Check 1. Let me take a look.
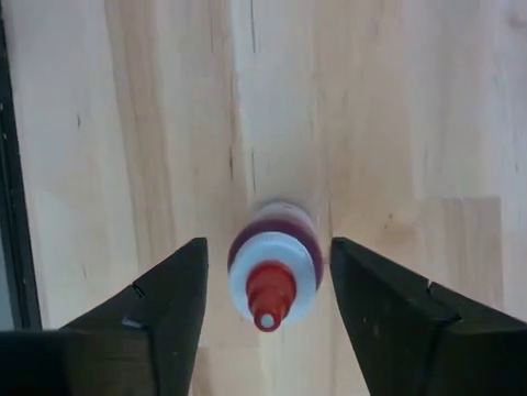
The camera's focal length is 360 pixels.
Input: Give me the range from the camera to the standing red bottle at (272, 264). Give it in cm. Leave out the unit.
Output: 12.2
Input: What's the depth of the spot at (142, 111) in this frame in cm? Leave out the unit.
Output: 20.5
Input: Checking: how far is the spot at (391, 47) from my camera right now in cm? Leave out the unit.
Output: 19.1
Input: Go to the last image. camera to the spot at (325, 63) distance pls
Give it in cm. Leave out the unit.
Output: 19.4
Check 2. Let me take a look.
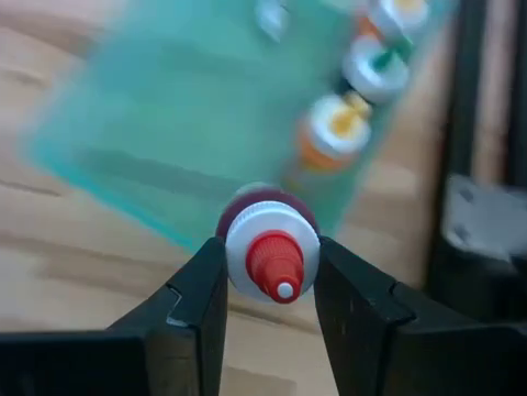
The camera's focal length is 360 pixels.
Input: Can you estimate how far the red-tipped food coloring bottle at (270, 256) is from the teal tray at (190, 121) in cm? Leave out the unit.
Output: 21.0
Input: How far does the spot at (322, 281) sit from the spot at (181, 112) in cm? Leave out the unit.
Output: 21.6
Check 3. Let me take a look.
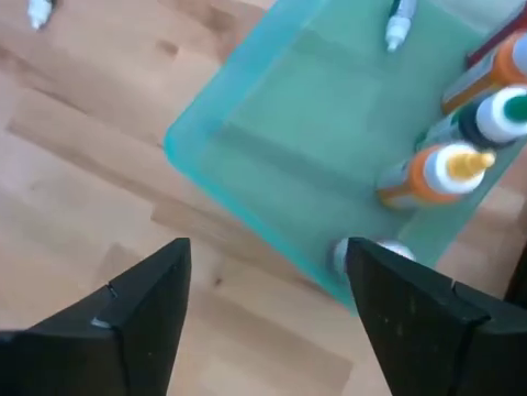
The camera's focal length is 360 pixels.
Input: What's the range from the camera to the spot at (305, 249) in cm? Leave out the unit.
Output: 29.2
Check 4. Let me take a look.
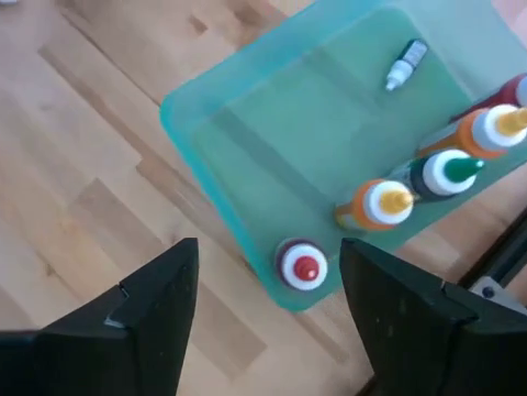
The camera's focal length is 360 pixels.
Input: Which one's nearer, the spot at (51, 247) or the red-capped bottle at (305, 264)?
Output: red-capped bottle at (305, 264)
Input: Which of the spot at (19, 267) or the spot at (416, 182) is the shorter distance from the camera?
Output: spot at (416, 182)
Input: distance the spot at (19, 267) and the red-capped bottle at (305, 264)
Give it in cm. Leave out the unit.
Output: 27.2
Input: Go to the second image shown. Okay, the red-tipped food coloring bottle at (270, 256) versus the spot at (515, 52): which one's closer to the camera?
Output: red-tipped food coloring bottle at (270, 256)
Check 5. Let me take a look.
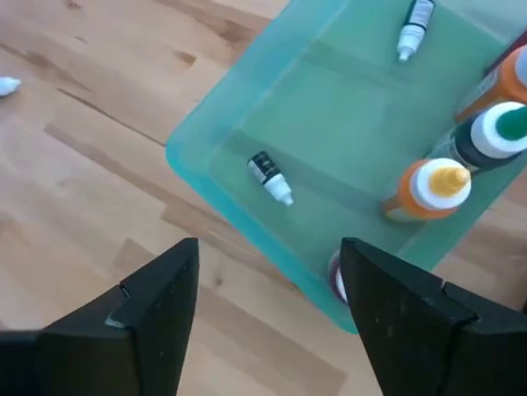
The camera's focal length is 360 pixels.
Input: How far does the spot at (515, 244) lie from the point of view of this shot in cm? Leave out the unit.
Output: 27.5
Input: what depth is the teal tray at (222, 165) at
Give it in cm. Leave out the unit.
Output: 31.3
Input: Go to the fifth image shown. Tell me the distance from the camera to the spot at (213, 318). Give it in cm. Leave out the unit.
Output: 30.0
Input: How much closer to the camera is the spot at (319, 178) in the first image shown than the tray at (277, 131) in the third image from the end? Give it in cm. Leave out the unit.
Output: 10.1
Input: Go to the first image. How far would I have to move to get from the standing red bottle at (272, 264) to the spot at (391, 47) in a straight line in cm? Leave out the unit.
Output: 13.8
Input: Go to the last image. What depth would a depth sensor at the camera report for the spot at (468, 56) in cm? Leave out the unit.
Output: 29.4
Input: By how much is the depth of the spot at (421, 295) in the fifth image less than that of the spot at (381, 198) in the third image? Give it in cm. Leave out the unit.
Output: 21.6
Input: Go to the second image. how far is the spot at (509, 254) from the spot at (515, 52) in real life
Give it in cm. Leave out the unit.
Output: 18.5
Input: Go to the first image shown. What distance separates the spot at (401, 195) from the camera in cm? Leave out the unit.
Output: 19.7
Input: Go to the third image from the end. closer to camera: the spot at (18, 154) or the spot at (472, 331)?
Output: spot at (472, 331)
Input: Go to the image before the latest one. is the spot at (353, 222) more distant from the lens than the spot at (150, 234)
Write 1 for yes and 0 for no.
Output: 0
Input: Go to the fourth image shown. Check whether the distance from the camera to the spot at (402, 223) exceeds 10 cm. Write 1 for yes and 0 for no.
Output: 1
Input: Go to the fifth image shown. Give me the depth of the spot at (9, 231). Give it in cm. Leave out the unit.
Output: 33.7
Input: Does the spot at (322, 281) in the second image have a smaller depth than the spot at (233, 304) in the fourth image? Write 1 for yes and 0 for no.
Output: 1
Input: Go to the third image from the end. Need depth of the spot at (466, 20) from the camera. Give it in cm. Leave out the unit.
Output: 30.7
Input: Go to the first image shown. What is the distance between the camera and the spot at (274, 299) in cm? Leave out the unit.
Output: 10.9
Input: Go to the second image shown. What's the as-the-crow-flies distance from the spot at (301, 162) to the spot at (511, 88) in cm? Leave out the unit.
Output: 20.1
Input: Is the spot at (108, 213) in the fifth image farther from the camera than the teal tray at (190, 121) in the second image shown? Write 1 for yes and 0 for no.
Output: 1
